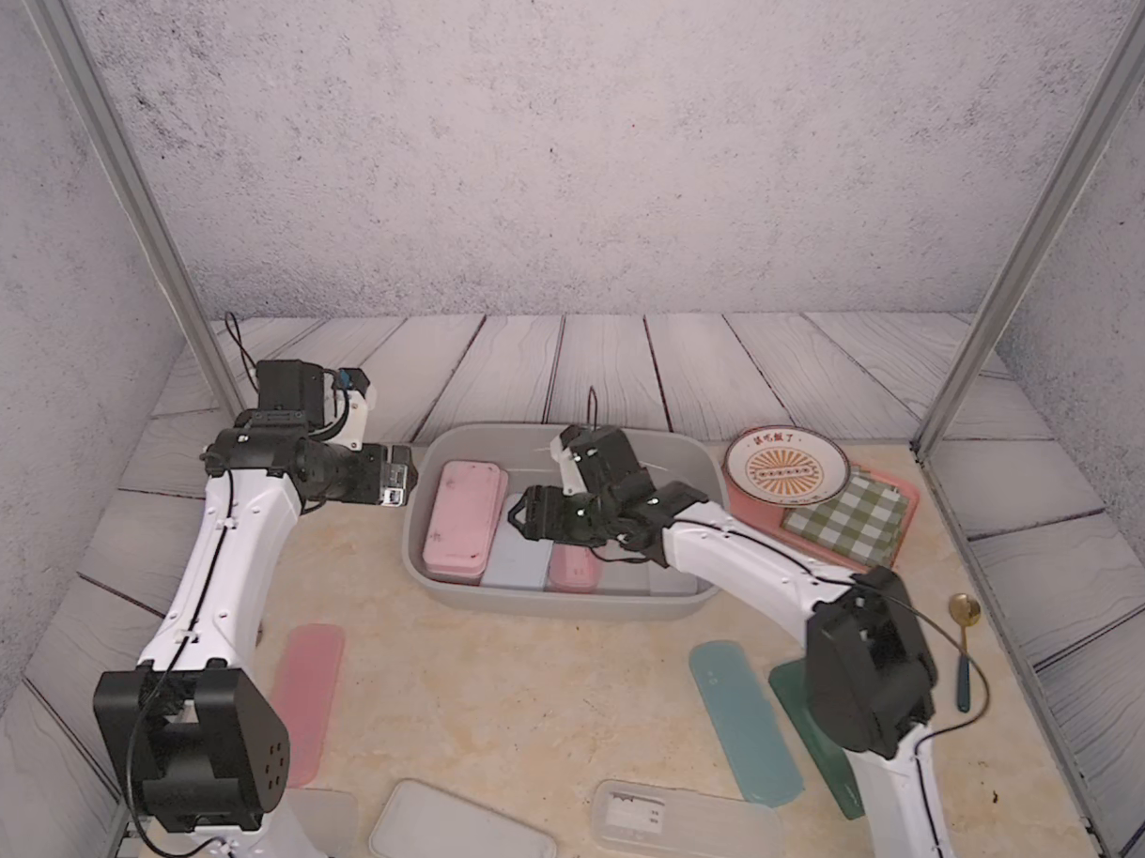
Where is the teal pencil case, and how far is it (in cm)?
(756, 745), 89.4 cm
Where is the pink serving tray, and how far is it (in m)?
(913, 499), 1.137 m
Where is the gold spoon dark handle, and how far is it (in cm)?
(965, 608), 99.0 cm
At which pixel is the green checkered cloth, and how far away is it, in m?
(872, 506), 1.132 m
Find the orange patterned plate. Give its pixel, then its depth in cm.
(785, 464), 119.5 cm
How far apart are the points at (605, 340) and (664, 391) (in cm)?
14.8
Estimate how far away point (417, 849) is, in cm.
79.4
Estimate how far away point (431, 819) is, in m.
0.816
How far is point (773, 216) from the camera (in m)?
0.962
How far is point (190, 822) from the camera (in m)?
0.513
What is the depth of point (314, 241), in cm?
98.7
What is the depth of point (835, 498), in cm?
111.6
